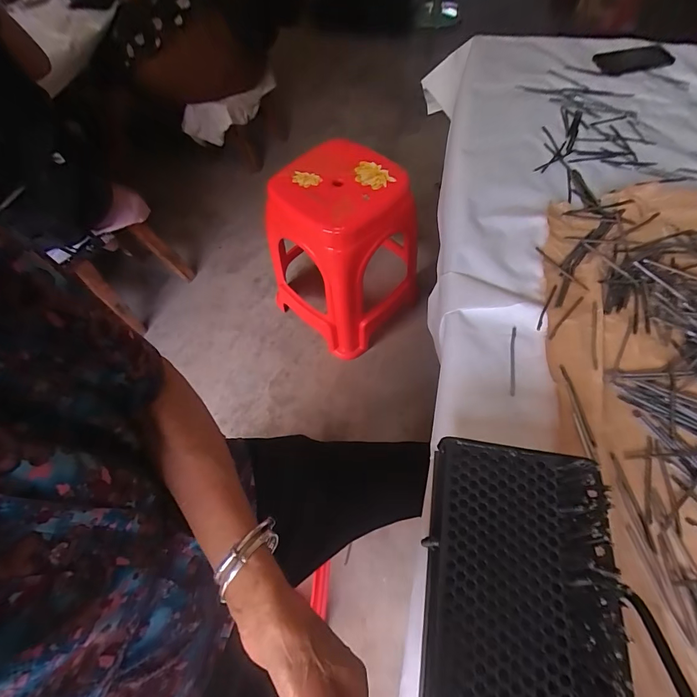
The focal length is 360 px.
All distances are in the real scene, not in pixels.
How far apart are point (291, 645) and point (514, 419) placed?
0.341 m

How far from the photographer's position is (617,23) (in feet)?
3.327

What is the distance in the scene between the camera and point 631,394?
46.0 centimetres

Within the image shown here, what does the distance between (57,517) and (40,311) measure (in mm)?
129

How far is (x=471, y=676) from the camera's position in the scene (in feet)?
0.921

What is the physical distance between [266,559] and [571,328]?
0.460 metres

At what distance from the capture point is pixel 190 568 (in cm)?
34.9

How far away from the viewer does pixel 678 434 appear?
436mm

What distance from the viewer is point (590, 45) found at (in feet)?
2.423

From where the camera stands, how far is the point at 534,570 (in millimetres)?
311

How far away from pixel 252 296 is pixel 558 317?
1024 millimetres

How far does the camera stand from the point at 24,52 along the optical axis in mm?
865

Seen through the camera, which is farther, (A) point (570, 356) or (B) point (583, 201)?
(B) point (583, 201)

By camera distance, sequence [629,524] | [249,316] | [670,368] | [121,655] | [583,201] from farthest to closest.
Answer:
[249,316], [583,201], [670,368], [629,524], [121,655]

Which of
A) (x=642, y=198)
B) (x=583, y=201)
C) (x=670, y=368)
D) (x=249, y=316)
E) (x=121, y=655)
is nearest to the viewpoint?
(x=121, y=655)

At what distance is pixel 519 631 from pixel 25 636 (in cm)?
33.7

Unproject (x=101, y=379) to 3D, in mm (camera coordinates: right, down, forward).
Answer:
(-191, 24, 282)

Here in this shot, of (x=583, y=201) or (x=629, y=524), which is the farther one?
(x=583, y=201)

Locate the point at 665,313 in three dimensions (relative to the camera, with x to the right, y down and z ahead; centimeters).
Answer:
(44.1, -4.8, 50.7)

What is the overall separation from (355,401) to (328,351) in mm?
182

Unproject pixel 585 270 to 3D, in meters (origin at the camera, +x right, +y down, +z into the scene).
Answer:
(0.350, -0.116, 0.539)

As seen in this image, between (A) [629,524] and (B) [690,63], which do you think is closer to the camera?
(A) [629,524]

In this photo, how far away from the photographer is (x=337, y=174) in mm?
870
